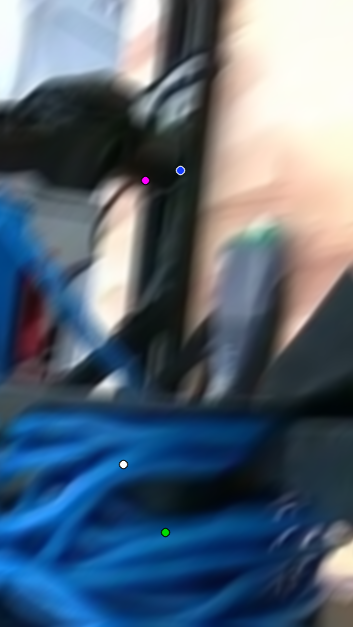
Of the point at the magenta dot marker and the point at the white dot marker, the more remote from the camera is the point at the magenta dot marker.
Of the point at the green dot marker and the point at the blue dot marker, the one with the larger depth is the point at the blue dot marker.
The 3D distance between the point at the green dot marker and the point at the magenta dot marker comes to 64.7 centimetres.
